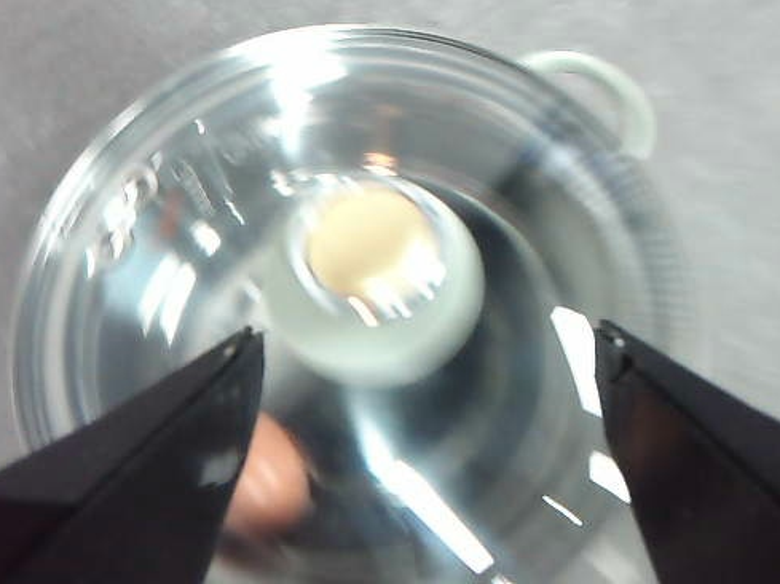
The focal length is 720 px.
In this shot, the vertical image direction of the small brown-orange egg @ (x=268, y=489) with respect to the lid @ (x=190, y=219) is down.
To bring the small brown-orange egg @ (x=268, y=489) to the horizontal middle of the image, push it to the right.
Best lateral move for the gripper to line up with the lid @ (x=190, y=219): left.
